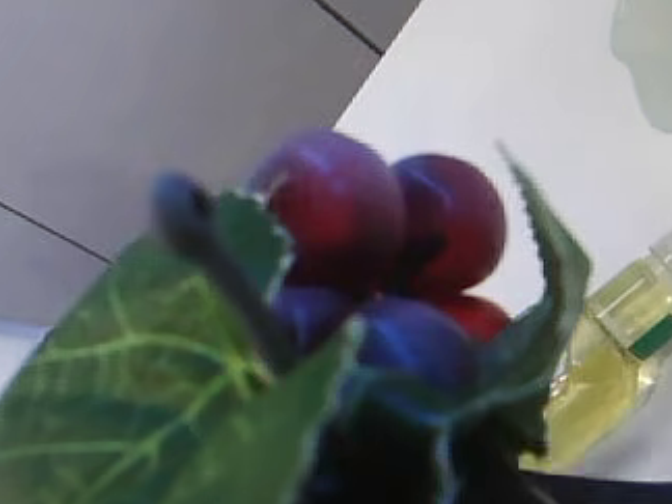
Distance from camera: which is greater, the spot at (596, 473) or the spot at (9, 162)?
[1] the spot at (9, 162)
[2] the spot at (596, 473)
1
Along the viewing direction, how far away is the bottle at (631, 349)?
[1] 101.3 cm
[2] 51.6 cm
2
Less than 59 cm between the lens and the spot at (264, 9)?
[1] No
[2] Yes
1
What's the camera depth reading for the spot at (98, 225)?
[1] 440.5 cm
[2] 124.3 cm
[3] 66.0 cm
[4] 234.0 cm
2
